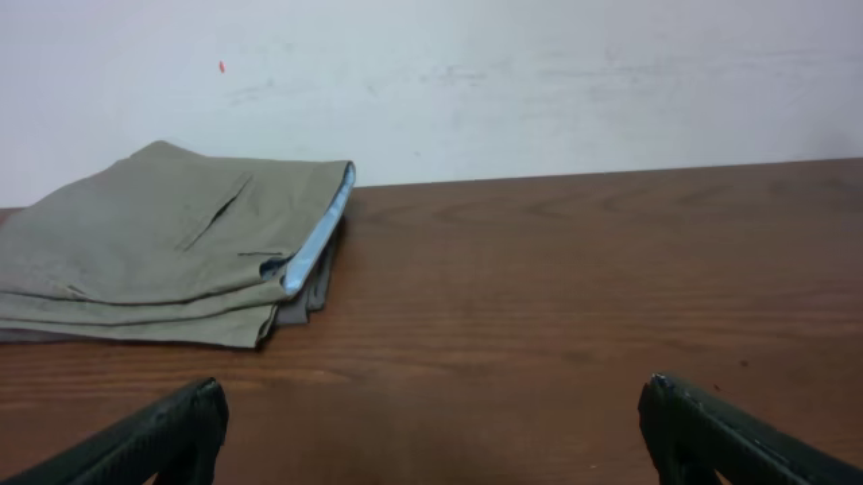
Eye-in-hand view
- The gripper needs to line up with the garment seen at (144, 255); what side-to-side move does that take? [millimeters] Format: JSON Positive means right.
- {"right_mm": -273}
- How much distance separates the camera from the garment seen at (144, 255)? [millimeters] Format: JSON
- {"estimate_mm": 409}
